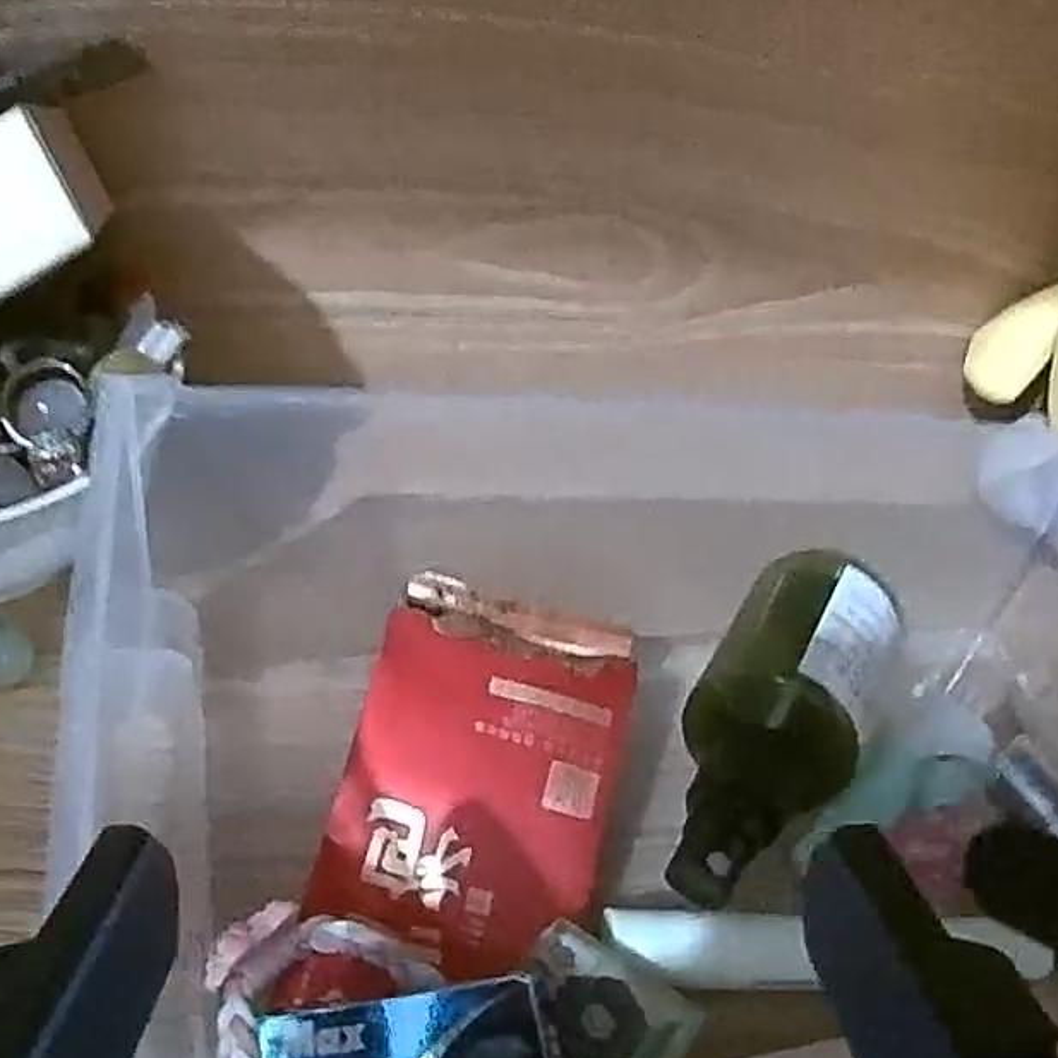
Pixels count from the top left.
When the red packet @ (479, 767) is pulled away from the dark green bottle @ (779, 681), which side of the red packet @ (479, 767) goes first, right or left?
(1) left
(2) right
-> (1)
With image x growing to the right, if the target is the dark green bottle @ (779, 681) and the gripper is at the red packet @ (479, 767), is the error (target x minus gripper x) negative or positive?
(1) positive
(2) negative
-> (1)
